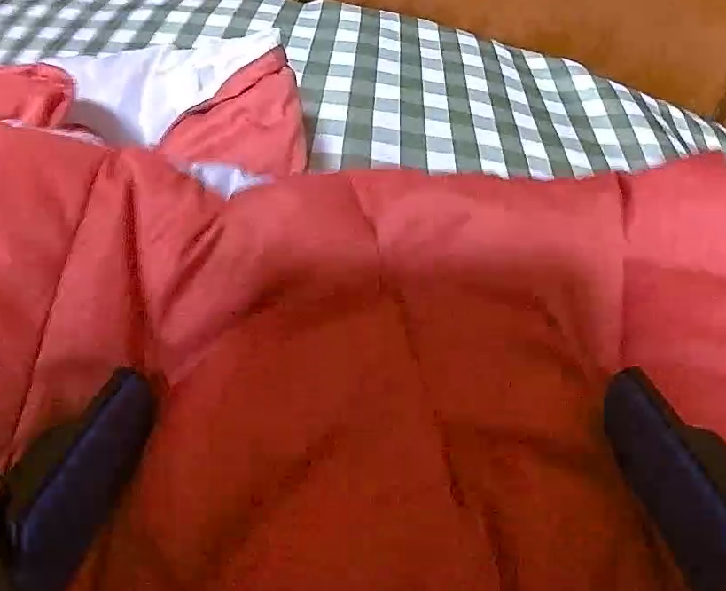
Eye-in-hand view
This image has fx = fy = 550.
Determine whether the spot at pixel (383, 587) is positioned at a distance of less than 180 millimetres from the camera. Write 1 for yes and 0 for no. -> 1
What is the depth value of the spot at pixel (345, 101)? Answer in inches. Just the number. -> 11.8
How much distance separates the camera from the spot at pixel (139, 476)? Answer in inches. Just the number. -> 3.9
